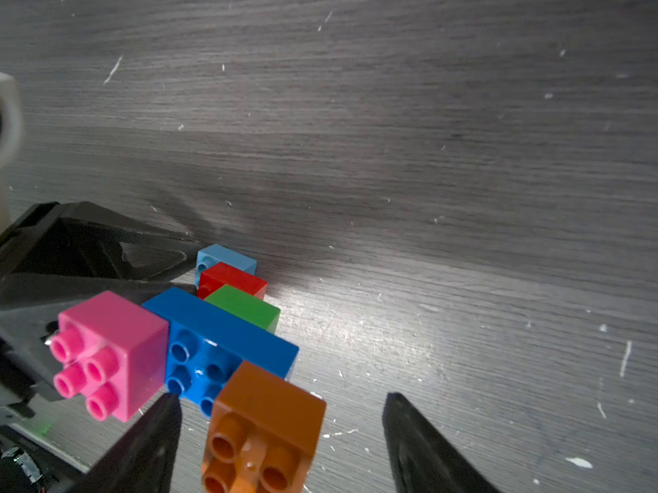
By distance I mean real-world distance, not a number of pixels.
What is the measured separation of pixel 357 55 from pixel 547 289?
5.24 inches

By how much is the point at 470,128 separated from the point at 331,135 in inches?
2.45

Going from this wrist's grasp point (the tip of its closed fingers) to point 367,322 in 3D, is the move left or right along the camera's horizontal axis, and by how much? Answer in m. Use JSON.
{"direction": "right", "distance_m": 0.033}

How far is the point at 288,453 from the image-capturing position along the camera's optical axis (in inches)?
3.00

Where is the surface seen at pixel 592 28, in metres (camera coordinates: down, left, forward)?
(-0.075, -0.096, 0.117)

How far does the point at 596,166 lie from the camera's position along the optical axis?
0.415 ft

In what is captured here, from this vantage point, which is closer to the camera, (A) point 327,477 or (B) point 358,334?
(B) point 358,334

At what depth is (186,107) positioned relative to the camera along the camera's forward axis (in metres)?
0.16

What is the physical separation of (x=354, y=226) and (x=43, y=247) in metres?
0.16

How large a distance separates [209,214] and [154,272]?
0.05m

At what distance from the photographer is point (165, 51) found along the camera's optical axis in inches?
6.06

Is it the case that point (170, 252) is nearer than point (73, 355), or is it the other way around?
point (73, 355)

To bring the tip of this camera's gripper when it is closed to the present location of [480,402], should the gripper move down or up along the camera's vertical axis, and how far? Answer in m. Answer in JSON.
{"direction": "down", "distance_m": 0.027}

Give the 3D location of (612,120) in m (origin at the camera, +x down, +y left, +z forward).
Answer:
(-0.045, -0.107, 0.122)

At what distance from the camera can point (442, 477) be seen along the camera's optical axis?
0.07 metres

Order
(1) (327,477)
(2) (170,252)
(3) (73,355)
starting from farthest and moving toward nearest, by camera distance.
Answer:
(1) (327,477) > (2) (170,252) > (3) (73,355)

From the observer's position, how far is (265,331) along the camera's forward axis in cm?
10.7

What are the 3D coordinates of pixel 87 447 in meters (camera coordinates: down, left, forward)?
(0.205, 0.263, 0.266)

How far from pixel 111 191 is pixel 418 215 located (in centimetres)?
21.1

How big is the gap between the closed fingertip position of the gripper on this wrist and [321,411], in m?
0.01

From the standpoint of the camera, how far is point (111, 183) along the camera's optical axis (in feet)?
0.61

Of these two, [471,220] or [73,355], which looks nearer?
[73,355]

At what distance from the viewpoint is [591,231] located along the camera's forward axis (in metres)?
0.13

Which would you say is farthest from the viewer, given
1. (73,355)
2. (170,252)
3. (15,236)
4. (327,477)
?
(327,477)

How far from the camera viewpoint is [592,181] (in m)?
0.13

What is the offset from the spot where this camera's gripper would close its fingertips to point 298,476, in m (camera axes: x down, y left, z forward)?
(0.009, -0.004, -0.018)

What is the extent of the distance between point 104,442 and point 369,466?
10.72 inches
